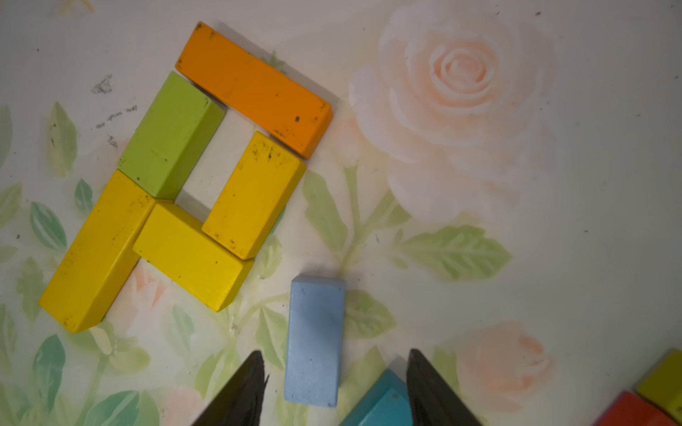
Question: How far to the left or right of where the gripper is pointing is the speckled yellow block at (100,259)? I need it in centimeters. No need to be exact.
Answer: left by 14

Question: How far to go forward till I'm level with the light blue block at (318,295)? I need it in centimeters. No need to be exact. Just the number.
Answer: 3

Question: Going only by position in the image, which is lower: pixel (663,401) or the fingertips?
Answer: pixel (663,401)

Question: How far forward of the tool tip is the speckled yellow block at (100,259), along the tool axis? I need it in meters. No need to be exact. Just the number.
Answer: 0.05

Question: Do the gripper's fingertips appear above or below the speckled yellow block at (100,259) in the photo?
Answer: below

